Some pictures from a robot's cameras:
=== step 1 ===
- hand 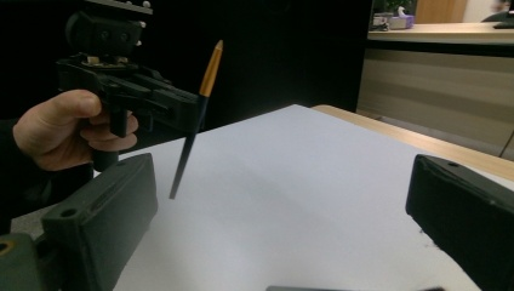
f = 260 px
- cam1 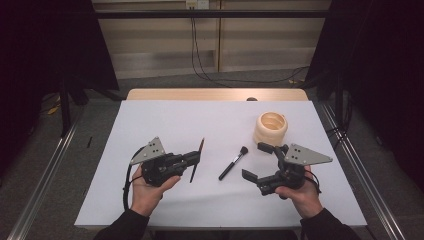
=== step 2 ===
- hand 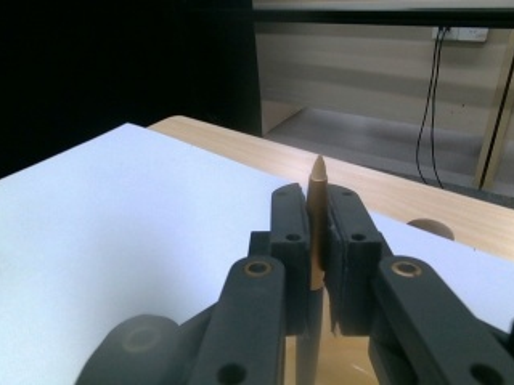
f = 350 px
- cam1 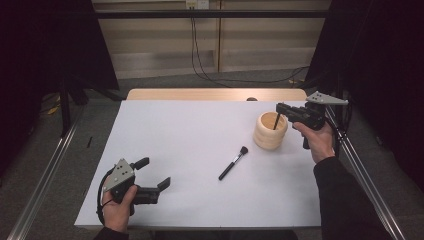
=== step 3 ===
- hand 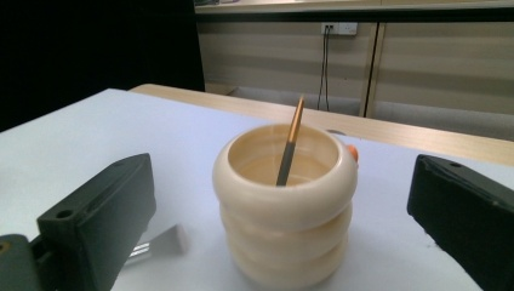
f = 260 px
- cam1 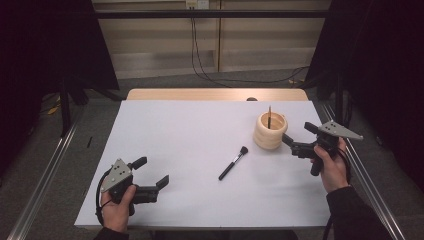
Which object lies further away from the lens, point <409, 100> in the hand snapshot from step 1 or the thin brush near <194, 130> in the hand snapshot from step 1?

point <409, 100> in the hand snapshot from step 1

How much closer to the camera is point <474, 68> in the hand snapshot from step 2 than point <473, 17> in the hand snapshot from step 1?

2.26 meters

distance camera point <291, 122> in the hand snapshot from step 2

~2.14 meters

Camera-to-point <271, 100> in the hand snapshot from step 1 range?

~1.46 meters

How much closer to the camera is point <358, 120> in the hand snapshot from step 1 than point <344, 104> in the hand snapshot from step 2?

0.93 meters

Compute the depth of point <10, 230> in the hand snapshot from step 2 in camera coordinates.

~0.42 meters

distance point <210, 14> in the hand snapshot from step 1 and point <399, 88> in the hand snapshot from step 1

~1.13 meters

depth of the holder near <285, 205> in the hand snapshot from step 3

~0.15 meters

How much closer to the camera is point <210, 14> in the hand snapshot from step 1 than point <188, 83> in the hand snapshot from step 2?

0.38 meters

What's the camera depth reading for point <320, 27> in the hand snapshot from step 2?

~1.45 meters

